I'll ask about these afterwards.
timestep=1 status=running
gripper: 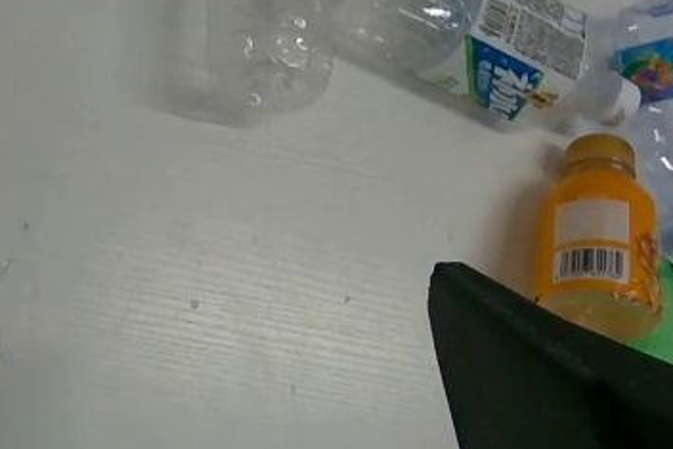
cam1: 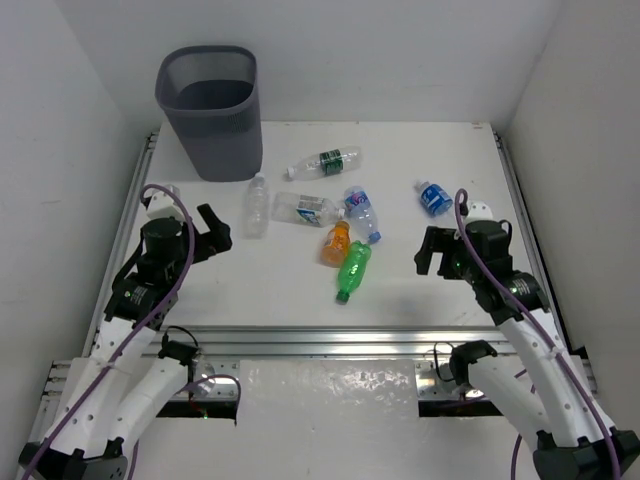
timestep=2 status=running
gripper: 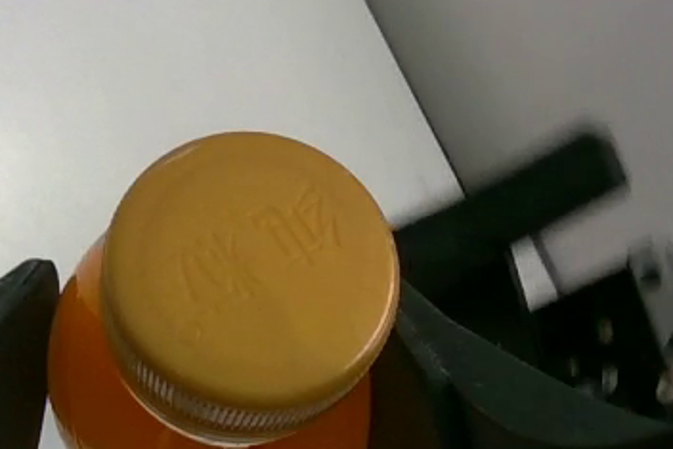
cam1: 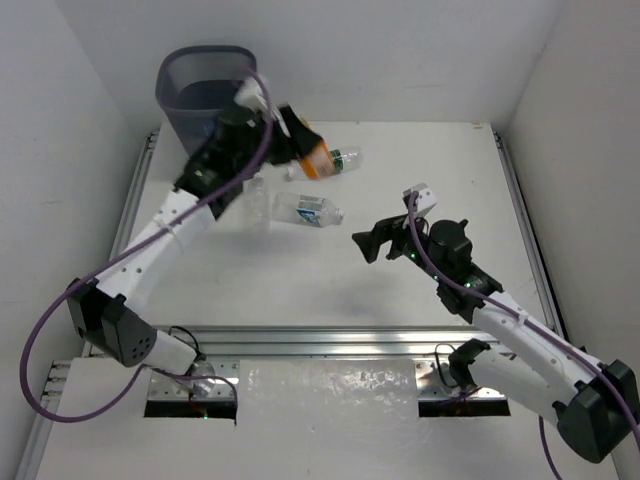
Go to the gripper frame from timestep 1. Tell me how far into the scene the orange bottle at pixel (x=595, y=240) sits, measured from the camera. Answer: 39.4cm
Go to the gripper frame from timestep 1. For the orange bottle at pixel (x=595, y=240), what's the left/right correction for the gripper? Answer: 19.8cm right
